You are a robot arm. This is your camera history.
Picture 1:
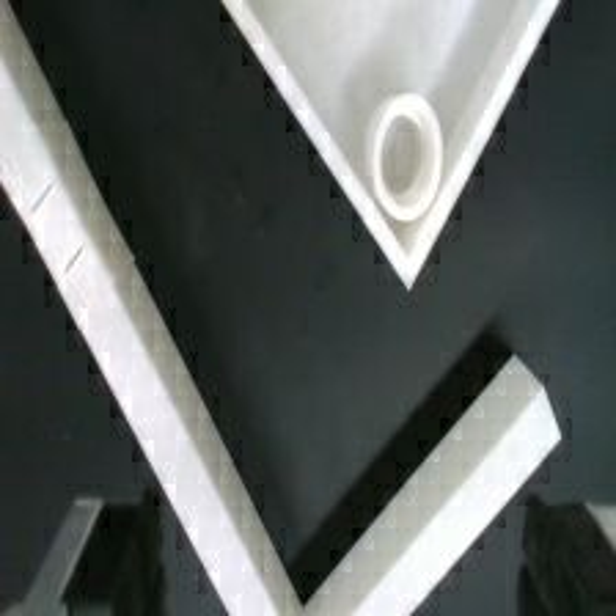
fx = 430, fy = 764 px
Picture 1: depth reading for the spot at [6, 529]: 10in
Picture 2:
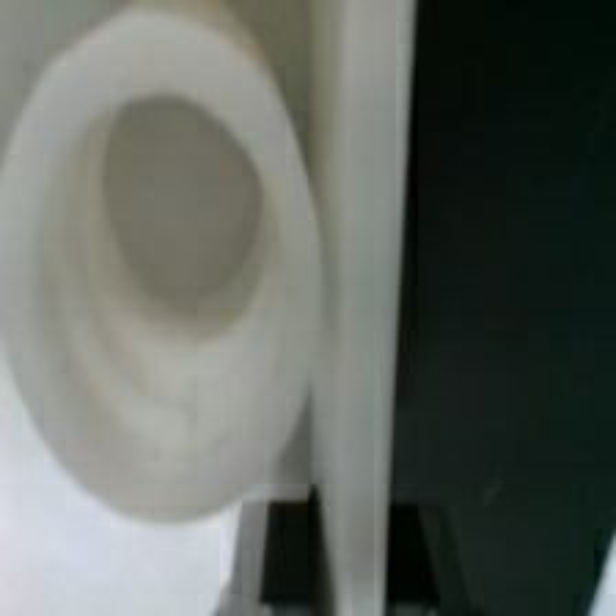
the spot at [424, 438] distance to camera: 4in
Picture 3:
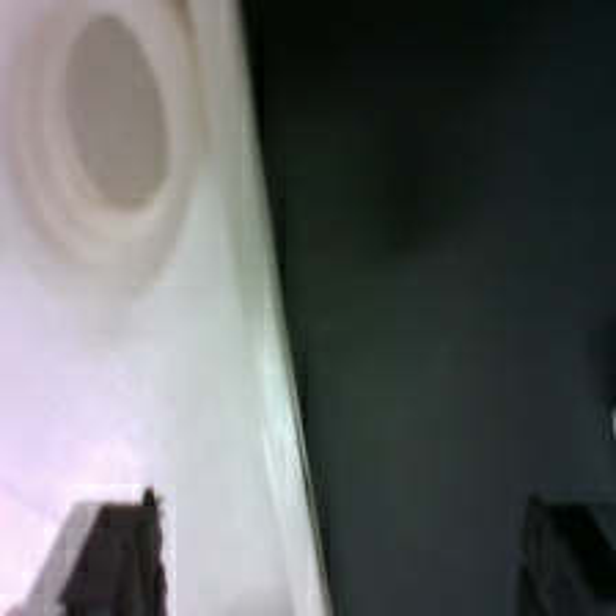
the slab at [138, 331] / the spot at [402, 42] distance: 3in
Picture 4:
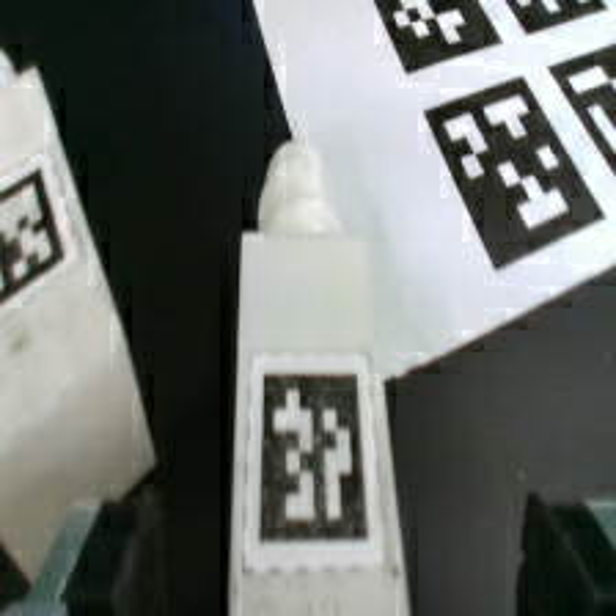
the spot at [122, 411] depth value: 4in
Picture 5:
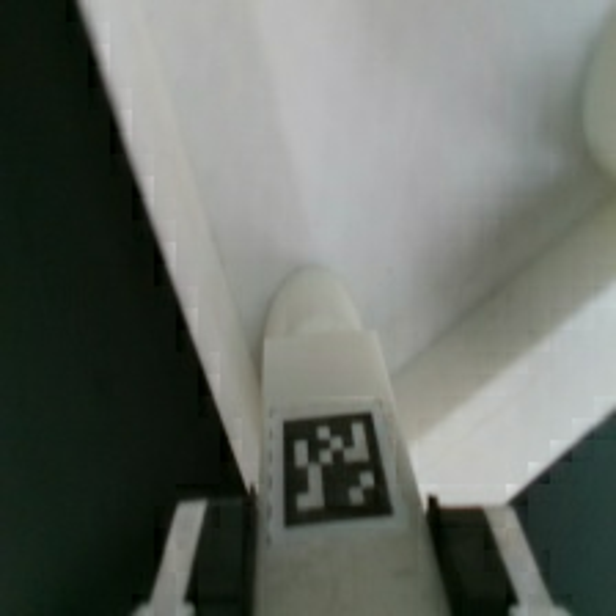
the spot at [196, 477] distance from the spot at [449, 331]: 4in
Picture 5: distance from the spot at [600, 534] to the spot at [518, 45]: 5in
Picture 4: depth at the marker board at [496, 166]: 6in
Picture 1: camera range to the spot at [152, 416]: 8in
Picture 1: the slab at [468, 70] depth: 9in
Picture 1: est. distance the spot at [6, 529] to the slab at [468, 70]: 11in
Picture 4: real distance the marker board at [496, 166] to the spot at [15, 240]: 6in
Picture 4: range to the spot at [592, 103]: 7in
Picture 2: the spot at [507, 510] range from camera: 4in
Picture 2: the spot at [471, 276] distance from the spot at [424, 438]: 1in
